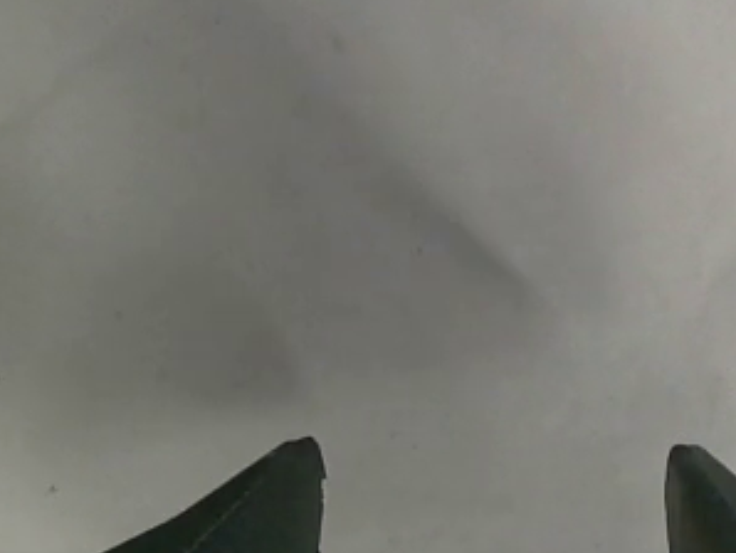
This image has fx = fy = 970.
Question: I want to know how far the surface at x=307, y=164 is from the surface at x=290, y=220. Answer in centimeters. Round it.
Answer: 1 cm

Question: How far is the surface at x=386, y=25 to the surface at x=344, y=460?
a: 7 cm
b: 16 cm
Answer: a

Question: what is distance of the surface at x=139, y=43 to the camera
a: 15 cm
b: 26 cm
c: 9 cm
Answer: a

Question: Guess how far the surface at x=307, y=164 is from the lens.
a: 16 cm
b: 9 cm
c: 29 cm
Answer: a

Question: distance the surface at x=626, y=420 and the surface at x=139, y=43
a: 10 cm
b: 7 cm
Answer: a

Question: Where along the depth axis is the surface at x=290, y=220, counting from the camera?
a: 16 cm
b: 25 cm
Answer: a

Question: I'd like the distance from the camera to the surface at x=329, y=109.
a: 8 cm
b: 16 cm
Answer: b

